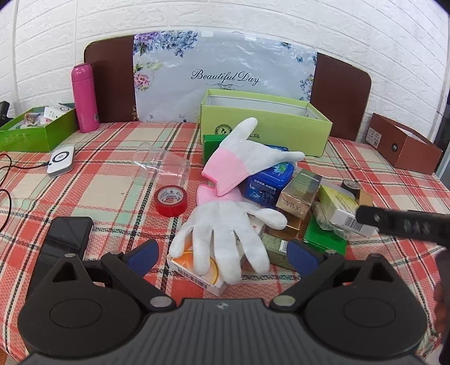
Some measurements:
the red tape roll est. width ... 4.5 cm
camera range to the pink bottle ... 42.6 cm
the red tape roll vs the open light-green box nearer ... the red tape roll
the black phone range from camera ... 20.8 cm
